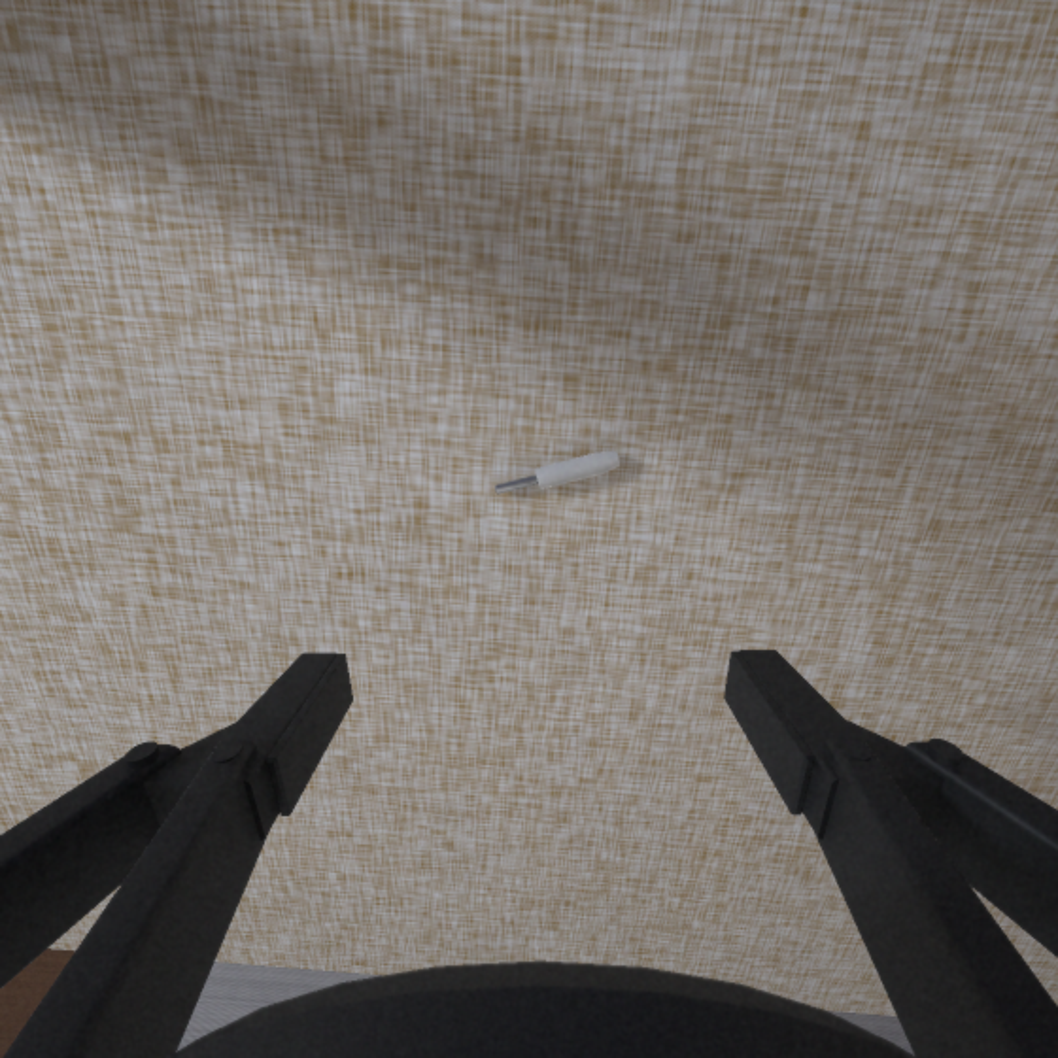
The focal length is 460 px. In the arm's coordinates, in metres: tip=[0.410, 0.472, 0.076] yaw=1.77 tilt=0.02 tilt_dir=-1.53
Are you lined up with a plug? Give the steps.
Plug: at (565, 471)
Going straight down, the gripper lands at: (540, 544)
Error right in the image ≈ 0.010 m
Error up in the image ≈ 0.034 m
Image right, in the arm's axes = (cos(yaw), sin(yaw)) = (cos(1.77), sin(1.77)) = (-0.198, 0.980)
Image up, in the arm's axes = (-sin(yaw), cos(yaw)) = (-0.980, -0.198)
Move = error right × image right + error up × image up = 0.010 × (-0.198, 0.980) + 0.034 × (-0.980, -0.198) = (-0.035, 0.003) m
Target = tip + move = (0.410, 0.472) + (-0.035, 0.003) = (0.375, 0.475) m
Distance to move = √((-0.035)² + 0.003²) = 0.035 m
Lined up (within 0.02 m)? 0.035 ≥ 0.02, so no
